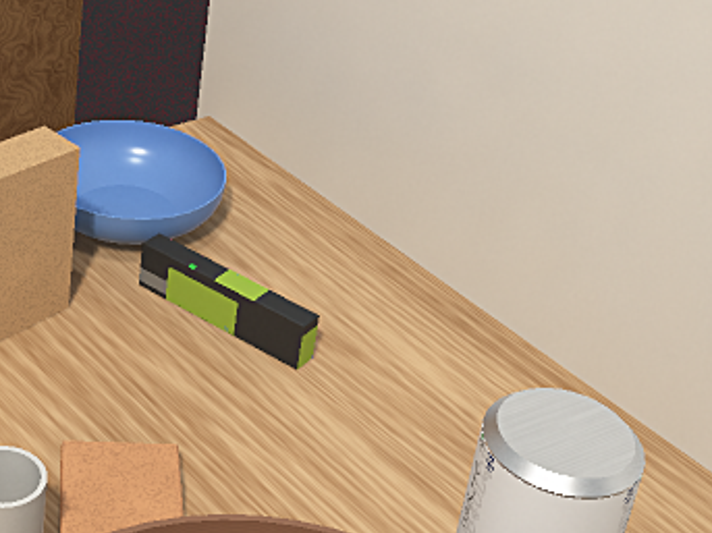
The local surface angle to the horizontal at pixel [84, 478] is 0°.
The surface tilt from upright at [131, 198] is 90°.
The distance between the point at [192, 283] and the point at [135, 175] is 123 mm.
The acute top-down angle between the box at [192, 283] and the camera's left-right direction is 33°.
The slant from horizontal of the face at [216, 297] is 90°.
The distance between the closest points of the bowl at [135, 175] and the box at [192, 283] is 5 mm.
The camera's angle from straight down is 57°.
